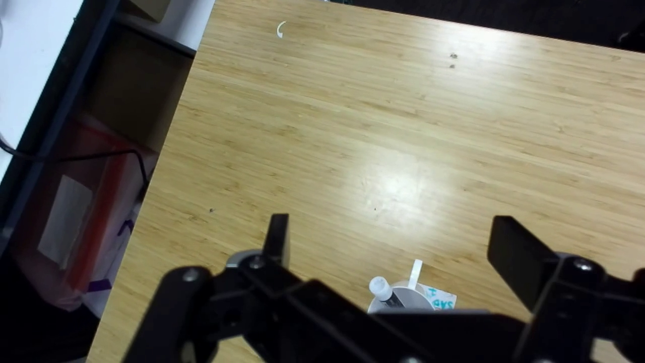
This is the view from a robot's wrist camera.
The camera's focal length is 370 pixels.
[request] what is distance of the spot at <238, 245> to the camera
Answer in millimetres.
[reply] 532mm
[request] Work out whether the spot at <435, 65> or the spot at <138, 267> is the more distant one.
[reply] The spot at <138, 267>
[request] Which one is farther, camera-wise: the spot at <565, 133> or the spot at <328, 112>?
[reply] The spot at <328, 112>
